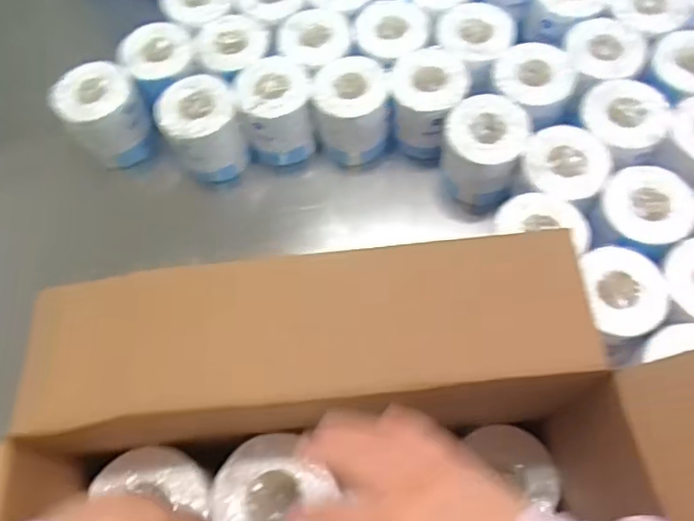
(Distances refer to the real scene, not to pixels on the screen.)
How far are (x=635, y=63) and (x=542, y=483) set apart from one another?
1.729 ft

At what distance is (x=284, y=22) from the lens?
822 mm

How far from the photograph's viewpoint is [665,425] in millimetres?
360

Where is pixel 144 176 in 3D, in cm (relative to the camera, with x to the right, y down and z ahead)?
(-31.8, -13.2, 94.8)

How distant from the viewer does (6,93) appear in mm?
1032

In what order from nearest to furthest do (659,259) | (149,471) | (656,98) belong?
(149,471) → (659,259) → (656,98)

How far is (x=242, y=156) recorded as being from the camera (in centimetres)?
84.3

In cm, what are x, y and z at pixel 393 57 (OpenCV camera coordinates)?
(6.1, -26.4, 78.8)

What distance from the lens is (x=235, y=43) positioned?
0.817 meters

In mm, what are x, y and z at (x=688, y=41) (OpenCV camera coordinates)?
(424, -272, 750)

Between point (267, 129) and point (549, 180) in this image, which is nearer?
point (549, 180)

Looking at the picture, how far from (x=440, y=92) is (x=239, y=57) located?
27.4 cm

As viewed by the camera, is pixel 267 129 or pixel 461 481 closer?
pixel 461 481

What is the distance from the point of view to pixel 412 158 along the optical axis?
33.30 inches

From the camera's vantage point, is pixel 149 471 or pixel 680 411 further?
pixel 149 471

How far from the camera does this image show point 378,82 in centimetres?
77.1

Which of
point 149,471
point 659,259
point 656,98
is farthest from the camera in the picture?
point 656,98

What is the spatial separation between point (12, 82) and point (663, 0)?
1.020 metres

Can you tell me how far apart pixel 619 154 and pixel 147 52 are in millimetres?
622

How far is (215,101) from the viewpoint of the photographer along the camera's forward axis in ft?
2.537

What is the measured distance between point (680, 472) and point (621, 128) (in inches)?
18.52

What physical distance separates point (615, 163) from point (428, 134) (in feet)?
0.771

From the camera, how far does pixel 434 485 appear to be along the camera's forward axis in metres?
0.306
